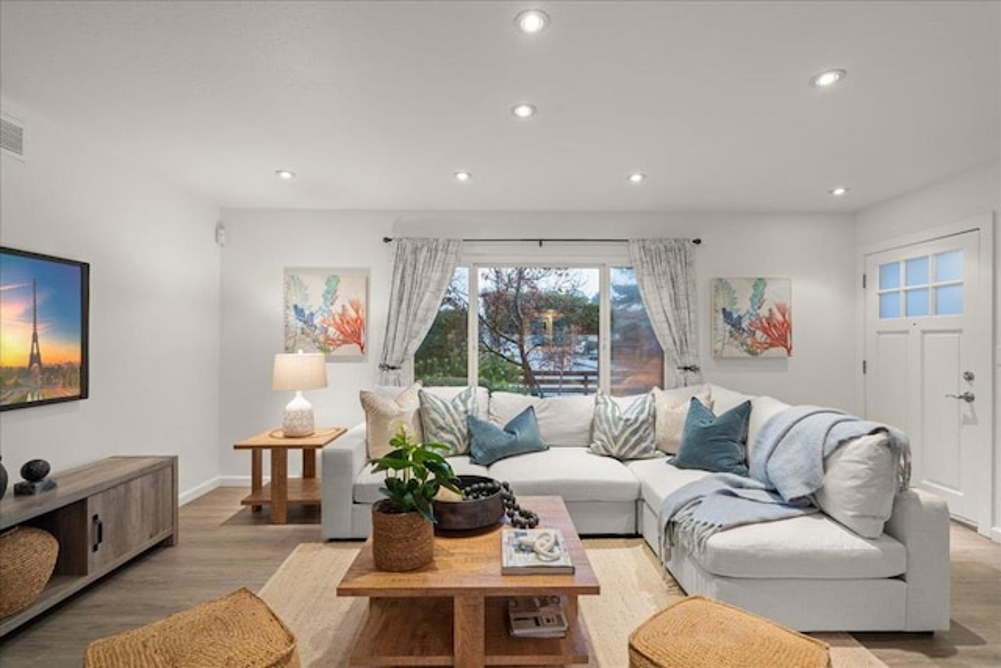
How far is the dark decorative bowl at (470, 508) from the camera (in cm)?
225.4
